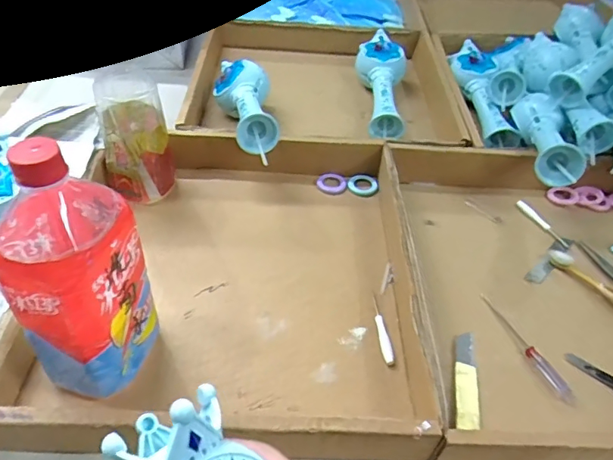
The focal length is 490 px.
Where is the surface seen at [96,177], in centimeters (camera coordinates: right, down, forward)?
(-23.6, -5.9, 55.6)

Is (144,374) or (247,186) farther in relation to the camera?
(247,186)

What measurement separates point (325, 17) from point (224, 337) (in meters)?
0.675

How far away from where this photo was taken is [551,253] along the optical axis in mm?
553

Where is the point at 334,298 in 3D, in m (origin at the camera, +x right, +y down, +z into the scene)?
(0.028, 0.070, 0.505)

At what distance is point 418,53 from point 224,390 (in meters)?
0.671

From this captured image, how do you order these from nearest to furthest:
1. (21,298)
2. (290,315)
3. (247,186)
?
(21,298) → (290,315) → (247,186)

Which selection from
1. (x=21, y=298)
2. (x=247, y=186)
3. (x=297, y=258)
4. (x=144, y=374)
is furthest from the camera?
(x=247, y=186)

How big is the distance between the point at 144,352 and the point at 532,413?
1.097ft

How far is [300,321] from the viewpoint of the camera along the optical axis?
1.568 ft

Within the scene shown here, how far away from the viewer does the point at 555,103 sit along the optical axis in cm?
64.1

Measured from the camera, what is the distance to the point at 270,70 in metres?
0.835

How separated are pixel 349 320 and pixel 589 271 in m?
0.278

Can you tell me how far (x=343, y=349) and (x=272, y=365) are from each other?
0.067 metres

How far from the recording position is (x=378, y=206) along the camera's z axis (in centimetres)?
60.3

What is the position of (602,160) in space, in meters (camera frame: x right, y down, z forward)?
(0.373, -0.087, 0.623)

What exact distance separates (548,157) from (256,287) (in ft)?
1.169

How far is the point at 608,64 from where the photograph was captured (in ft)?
2.118

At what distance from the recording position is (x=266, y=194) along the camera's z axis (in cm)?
60.5

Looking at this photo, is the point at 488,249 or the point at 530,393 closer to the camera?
the point at 530,393

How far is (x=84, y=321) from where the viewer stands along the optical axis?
0.342 meters

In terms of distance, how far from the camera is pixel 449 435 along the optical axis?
362 mm

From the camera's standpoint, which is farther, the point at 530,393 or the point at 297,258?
the point at 297,258
